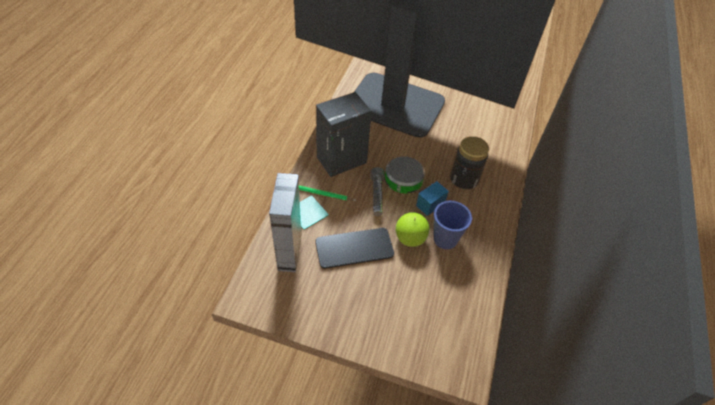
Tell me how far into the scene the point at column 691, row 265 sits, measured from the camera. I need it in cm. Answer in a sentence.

It's 69.7 cm away.

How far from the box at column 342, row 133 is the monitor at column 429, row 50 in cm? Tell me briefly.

28.2 cm or so.

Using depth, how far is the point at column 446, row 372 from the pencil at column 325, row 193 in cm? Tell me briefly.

Roughly 43.6 cm in a straight line.

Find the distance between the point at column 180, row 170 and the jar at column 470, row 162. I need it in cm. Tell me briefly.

Estimated: 162.5 cm.

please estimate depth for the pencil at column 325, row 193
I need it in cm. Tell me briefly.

Estimated at 109.8 cm.

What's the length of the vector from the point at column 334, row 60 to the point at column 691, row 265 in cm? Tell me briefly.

Around 240.3 cm, point to point.

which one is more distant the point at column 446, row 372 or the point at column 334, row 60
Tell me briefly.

The point at column 334, row 60.

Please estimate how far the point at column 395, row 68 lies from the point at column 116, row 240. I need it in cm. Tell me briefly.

Around 146.2 cm, point to point.

